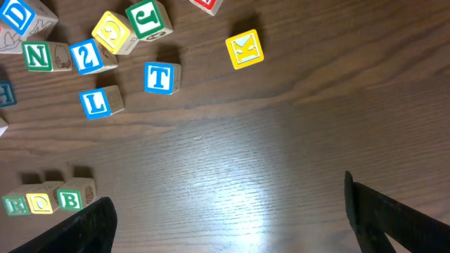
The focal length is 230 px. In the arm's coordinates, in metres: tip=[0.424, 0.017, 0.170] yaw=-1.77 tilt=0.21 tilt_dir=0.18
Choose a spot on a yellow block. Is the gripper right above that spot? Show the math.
Yellow block: at (111, 31)
Spot straight below the gripper: (235, 120)
Error right in the image ≈ -0.123 m
Error up in the image ≈ 0.094 m
Image right, in the arm's axes = (cos(yaw), sin(yaw)) = (cos(-1.77), sin(-1.77)) = (-0.198, -0.980)
Image up, in the arm's axes = (-sin(yaw), cos(yaw)) = (0.980, -0.198)
Move = error right × image right + error up × image up = -0.123 × (-0.198, -0.980) + 0.094 × (0.980, -0.198) = (0.116, 0.102) m
Goal = tip + move = (0.424, 0.017) + (0.116, 0.102) = (0.540, 0.119) m
Distance to move = √(0.116² + 0.102²) = 0.154 m
Lined up (within 0.02 m)? 0.154 ≥ 0.02, so no
